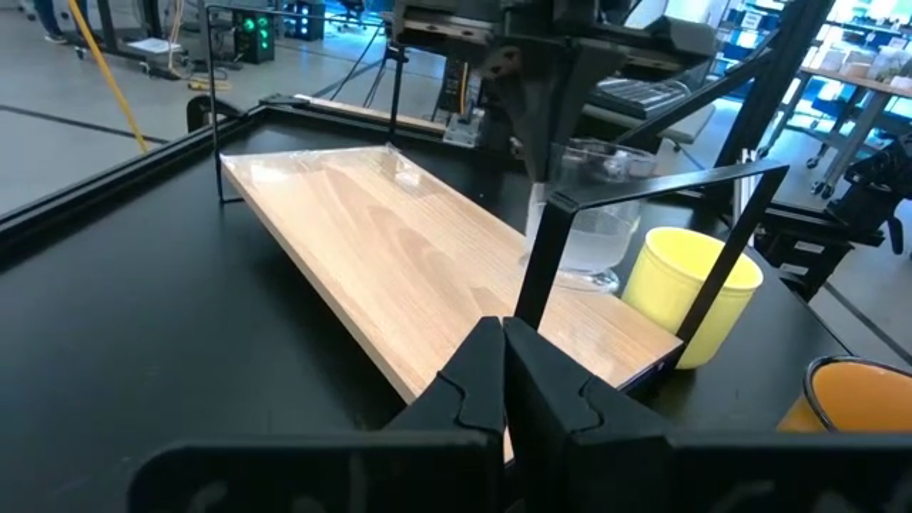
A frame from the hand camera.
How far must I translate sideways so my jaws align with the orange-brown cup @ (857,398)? My estimate is 0.215 m to the right.
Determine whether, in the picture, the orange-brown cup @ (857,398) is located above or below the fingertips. In the picture, the orange-brown cup @ (857,398) is below the fingertips.
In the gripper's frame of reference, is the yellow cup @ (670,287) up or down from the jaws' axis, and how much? The gripper should go 0.077 m down.
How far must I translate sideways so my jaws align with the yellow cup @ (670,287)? My estimate is 0.142 m to the right.
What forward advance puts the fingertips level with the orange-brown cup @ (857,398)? 0.122 m more.
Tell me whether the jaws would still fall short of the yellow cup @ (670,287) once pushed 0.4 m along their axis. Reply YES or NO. NO
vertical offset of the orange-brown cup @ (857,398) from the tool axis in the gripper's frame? Move the gripper 0.106 m down.
